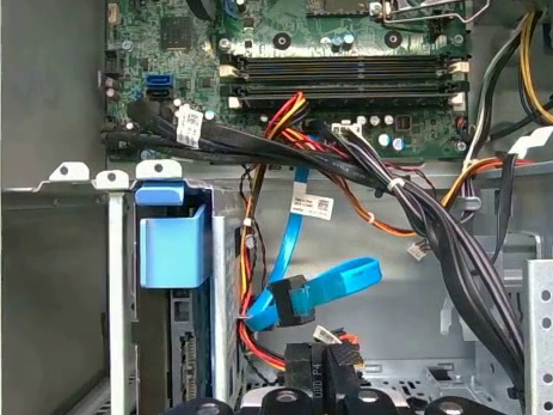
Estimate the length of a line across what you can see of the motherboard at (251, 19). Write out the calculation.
Real size: about 24.1 cm
Opposite edges: (108, 16), (466, 25)
Apparent size = sqrt((466 - 108)^2 + (25 - 16)^2) = 358 px
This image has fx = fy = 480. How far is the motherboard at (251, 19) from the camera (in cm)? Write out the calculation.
Depth = focal length * real size / apparent size = 480 * 24.1 / 358 = 32.3 cm
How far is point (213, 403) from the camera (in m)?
0.11
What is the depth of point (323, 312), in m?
0.33
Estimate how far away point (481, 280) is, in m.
0.23
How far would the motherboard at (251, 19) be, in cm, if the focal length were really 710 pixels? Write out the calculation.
Depth = focal length * real size / apparent size = 710 * 24.1 / 358 = 47.8 cm
